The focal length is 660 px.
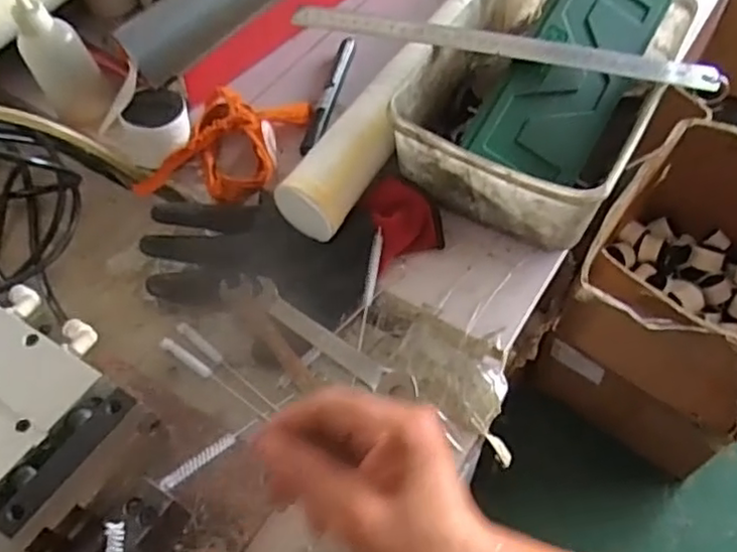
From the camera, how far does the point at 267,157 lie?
52.7 centimetres

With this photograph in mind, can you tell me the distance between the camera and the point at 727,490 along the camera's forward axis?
1.09 m

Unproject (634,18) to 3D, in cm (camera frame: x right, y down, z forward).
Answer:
(21.9, -21.2, 52.7)

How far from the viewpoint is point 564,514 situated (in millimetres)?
1148

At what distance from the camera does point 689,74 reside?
1.570ft

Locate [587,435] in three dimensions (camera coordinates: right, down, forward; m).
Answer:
(0.392, 0.286, 1.146)

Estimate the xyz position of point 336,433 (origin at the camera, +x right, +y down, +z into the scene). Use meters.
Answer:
(-0.015, 0.078, 0.327)

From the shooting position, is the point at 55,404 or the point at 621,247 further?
the point at 621,247

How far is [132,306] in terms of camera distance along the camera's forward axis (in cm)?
51.3

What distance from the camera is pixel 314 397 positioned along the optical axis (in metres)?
0.34

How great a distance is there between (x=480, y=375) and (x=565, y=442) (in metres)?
0.79

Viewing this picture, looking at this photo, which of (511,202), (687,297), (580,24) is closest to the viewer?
(511,202)

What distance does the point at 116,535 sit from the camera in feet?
1.09

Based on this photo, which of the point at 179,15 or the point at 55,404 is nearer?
the point at 55,404

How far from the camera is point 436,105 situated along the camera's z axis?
1.816 feet

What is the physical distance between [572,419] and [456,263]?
773 millimetres

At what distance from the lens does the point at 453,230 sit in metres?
0.51

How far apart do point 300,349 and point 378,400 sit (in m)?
0.15

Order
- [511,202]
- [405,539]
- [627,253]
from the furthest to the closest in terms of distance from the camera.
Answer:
[627,253]
[511,202]
[405,539]

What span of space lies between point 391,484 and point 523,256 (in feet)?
0.79

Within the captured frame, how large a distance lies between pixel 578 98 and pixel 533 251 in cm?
13.2

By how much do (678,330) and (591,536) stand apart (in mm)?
465

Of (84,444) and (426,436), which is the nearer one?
(426,436)
